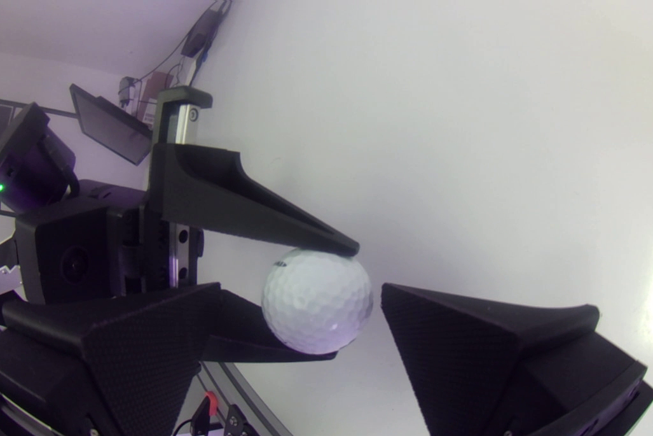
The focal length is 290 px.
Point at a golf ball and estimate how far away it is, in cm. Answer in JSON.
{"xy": [316, 299], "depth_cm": 9.5}
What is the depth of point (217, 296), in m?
0.105
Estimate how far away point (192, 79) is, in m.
0.879
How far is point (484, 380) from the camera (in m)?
0.050
